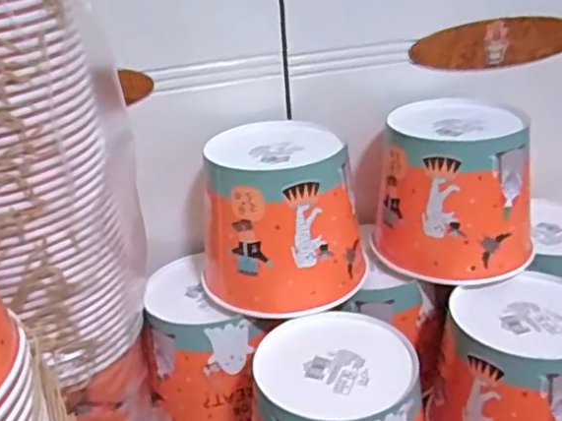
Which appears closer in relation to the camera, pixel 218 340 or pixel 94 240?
pixel 94 240

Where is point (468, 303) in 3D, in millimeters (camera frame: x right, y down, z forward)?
(171, 84, 553)

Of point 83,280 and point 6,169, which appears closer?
point 6,169

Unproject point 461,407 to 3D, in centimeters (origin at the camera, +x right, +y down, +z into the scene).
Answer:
(15.8, 17.3, 53.5)

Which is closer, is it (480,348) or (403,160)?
(480,348)

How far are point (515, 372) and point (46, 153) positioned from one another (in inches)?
15.32

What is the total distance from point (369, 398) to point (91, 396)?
230 millimetres

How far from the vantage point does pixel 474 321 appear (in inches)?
20.86

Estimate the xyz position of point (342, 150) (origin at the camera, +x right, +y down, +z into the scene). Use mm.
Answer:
(53, -52, 533)

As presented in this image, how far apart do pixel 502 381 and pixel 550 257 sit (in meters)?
0.175

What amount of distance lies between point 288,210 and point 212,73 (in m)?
0.182

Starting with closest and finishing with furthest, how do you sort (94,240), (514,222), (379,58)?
1. (94,240)
2. (514,222)
3. (379,58)

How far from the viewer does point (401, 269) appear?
594mm

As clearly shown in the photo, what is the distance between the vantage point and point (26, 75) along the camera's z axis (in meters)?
0.393

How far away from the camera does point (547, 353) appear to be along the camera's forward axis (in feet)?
1.585

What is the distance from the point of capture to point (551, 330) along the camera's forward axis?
52.0 centimetres

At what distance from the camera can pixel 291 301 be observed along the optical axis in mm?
538

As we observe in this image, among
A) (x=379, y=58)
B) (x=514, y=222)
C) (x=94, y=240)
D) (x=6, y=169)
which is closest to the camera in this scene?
(x=6, y=169)

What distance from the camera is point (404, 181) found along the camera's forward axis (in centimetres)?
56.7

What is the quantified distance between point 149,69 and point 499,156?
33.6 centimetres

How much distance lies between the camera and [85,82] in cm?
45.0

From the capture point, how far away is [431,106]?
2.062 feet

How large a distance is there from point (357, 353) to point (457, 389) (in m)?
0.100
